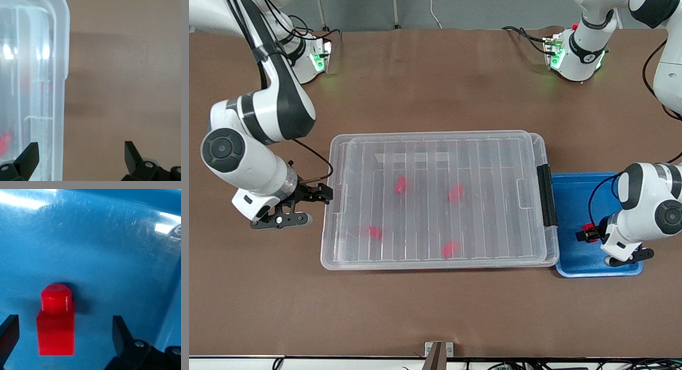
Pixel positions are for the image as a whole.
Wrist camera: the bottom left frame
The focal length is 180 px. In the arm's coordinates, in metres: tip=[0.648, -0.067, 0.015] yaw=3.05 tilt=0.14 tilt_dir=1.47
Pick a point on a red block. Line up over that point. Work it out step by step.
Red block: pixel (55, 333)
Spot straight below the gripper: (65, 328)
Error right in the image ≈ -0.007 m
Error up in the image ≈ 0.007 m, ignoring height (the point only appears below the landing spot because of the viewpoint)
Image right, in the arm's axes = (cos(yaw), sin(yaw)) = (cos(3.05), sin(3.05)) = (-0.996, 0.091)
Image up, in the arm's axes = (-sin(yaw), cos(yaw)) = (-0.091, -0.996)
Move = error right × image right + error up × image up = -0.007 × (-0.996, 0.091) + 0.007 × (-0.091, -0.996) = (0.006, -0.008) m
Goal = tip + move = (0.648, -0.067) + (0.006, -0.008) = (0.654, -0.075) m
Length of the move = √(0.006² + (-0.008)²) = 0.010 m
Lined up before the move (within 0.02 m)? 0.010 < 0.02, so yes
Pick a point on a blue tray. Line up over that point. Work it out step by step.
Blue tray: pixel (66, 239)
Spot straight below the gripper: (65, 328)
Error right in the image ≈ 0.004 m
Error up in the image ≈ 0.080 m
Image right, in the arm's axes = (cos(yaw), sin(yaw)) = (cos(3.05), sin(3.05)) = (-0.996, 0.091)
Image up, in the arm's axes = (-sin(yaw), cos(yaw)) = (-0.091, -0.996)
Move = error right × image right + error up × image up = 0.004 × (-0.996, 0.091) + 0.080 × (-0.091, -0.996) = (-0.011, -0.079) m
Goal = tip + move = (0.648, -0.067) + (-0.011, -0.079) = (0.637, -0.146) m
Length of the move = √((-0.011)² + (-0.079)²) = 0.080 m
Lined up before the move (within 0.02 m)? 0.080 ≥ 0.02, so no
